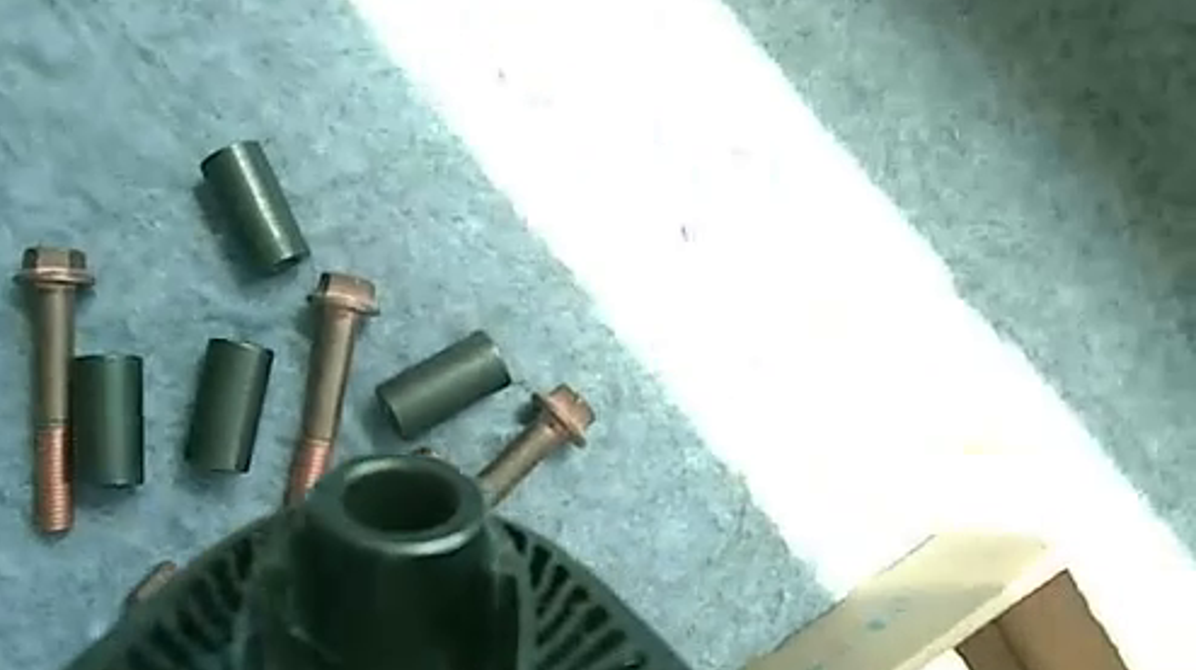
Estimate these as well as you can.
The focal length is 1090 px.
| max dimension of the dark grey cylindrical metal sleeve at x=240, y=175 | 3.5 cm |
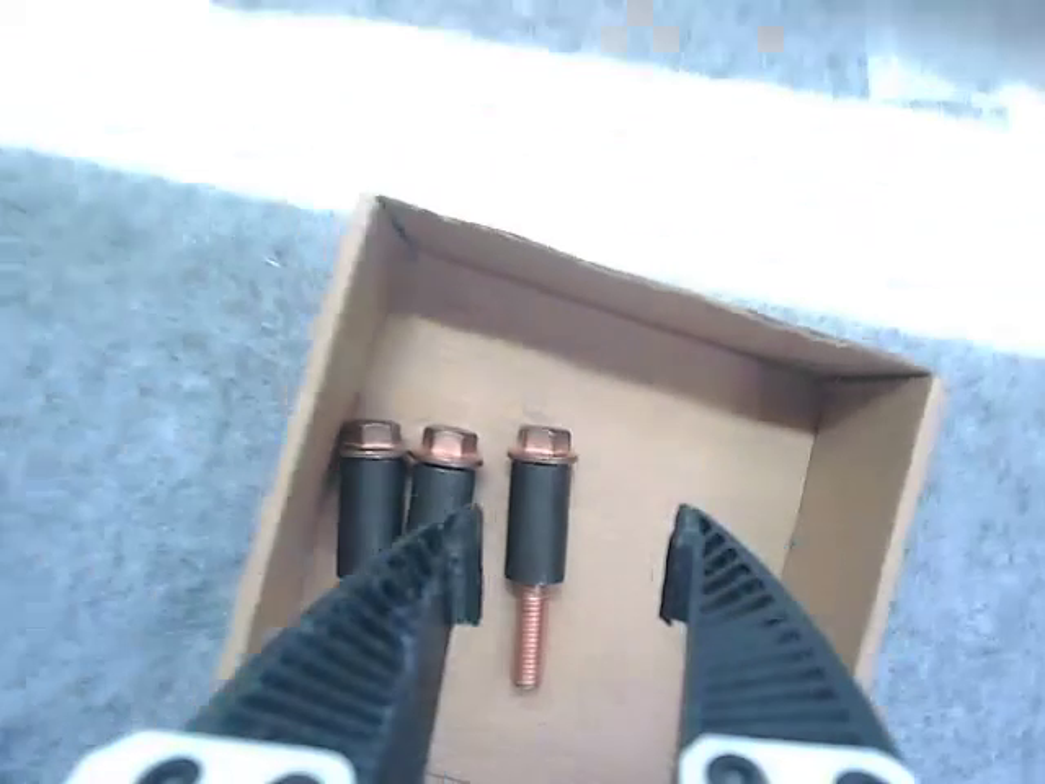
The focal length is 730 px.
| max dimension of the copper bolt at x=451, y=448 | 1.5 cm |
